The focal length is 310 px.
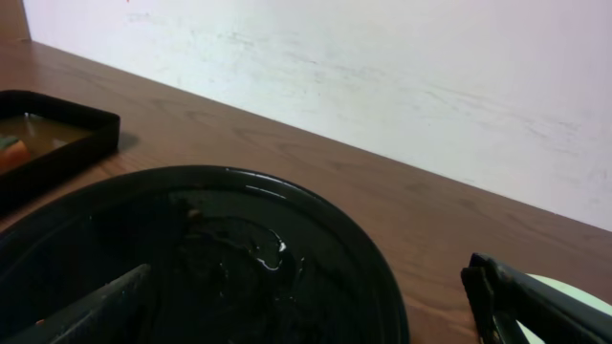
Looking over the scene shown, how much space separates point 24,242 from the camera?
10.77 inches

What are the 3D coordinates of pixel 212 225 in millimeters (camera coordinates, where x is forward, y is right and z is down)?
(348, -102, 62)

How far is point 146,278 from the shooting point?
90 millimetres

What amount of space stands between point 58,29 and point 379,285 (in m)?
0.972

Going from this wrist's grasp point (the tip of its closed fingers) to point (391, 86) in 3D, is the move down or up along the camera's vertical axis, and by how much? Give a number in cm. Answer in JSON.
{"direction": "up", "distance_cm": 18.7}

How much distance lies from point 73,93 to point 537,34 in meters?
0.808

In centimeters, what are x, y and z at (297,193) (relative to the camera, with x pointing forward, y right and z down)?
(40.7, -0.7, 3.0)

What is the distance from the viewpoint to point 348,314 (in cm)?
28.1

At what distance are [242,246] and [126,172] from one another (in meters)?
0.203

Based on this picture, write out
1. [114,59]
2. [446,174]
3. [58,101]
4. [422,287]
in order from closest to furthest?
1. [422,287]
2. [58,101]
3. [446,174]
4. [114,59]

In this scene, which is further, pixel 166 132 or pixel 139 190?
pixel 166 132

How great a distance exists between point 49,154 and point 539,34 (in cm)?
67.2

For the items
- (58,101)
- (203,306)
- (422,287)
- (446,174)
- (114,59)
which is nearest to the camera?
(203,306)

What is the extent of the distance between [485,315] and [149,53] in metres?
0.812

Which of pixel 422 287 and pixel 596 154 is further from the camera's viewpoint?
pixel 596 154

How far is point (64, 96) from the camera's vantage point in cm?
57.7

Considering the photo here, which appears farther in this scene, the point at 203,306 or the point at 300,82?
the point at 300,82

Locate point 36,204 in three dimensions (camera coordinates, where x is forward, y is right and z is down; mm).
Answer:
(331, -287, 36)

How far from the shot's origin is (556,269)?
1.323 ft

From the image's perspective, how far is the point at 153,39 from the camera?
2.282 feet

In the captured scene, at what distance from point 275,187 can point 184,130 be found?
23.8 cm

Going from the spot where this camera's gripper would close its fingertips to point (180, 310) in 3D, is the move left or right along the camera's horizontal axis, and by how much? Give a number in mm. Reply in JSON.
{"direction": "left", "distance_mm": 102}

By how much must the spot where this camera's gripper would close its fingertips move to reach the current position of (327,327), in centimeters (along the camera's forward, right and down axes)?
(17.3, 2.1, 10.1)

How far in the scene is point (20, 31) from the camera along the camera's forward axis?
80.9cm

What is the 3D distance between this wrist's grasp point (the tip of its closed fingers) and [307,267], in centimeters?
23.7

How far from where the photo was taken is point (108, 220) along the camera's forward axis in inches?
12.74

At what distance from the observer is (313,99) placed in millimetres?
620
